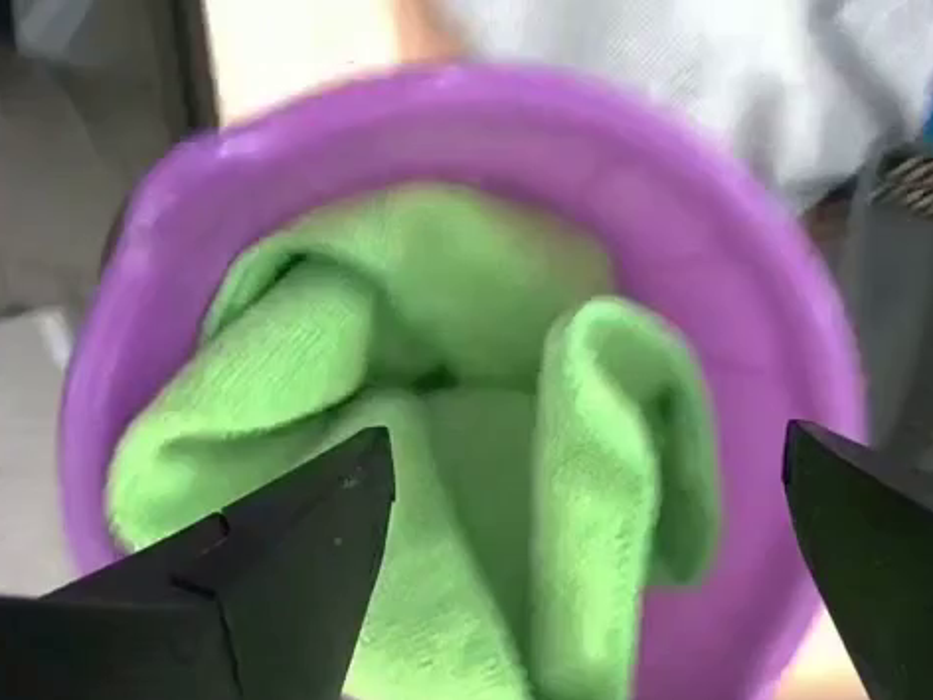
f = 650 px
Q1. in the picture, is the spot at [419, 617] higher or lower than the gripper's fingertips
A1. In the picture, the spot at [419, 617] appears lower than the gripper's fingertips.

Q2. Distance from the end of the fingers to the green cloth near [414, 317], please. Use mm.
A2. I'd put it at 81 millimetres.

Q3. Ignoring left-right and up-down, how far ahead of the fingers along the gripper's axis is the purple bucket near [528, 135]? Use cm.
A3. The purple bucket near [528, 135]: 5.0 centimetres.

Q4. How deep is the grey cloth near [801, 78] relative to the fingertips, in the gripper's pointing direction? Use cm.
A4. Approximately 17.8 centimetres.

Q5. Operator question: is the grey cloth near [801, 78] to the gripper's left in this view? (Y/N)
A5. N

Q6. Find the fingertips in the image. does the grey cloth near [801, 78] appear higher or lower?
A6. In the image, the grey cloth near [801, 78] appears higher than the fingertips.

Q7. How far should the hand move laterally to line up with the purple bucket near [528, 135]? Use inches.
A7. Best guess: 0.5 inches left.

